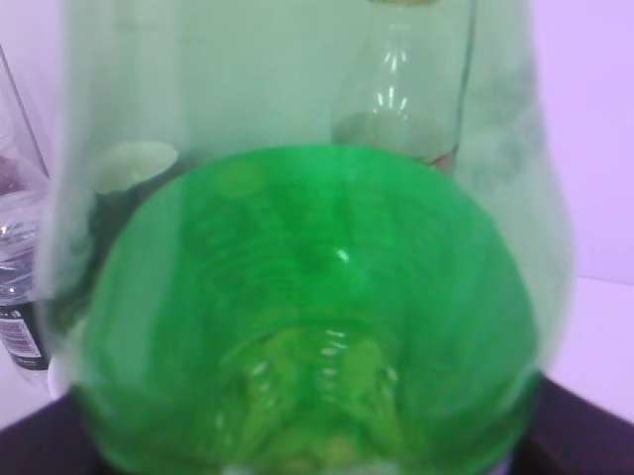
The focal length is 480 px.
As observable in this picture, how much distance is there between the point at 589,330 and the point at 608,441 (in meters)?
0.363

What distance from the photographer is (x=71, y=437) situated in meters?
0.063

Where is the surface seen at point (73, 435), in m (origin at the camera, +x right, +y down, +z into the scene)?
(-0.032, 0.028, 0.064)

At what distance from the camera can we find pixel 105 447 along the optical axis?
0.062m

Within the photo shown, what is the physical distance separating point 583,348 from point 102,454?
1.242 feet

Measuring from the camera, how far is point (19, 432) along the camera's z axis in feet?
0.211

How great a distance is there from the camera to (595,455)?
2.20 inches

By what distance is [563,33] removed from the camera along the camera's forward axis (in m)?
0.347

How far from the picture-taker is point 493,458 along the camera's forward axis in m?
0.061

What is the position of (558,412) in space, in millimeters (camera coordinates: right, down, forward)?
(33, 27, 68)

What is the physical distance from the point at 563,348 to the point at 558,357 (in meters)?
0.010

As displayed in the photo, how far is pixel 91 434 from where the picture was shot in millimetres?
65

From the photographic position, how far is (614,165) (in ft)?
1.249

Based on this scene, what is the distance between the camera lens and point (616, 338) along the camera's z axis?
0.364 meters

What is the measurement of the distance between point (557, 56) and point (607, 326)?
0.679 feet

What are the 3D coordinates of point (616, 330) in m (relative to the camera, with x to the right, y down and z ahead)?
(0.226, 0.084, 0.372)
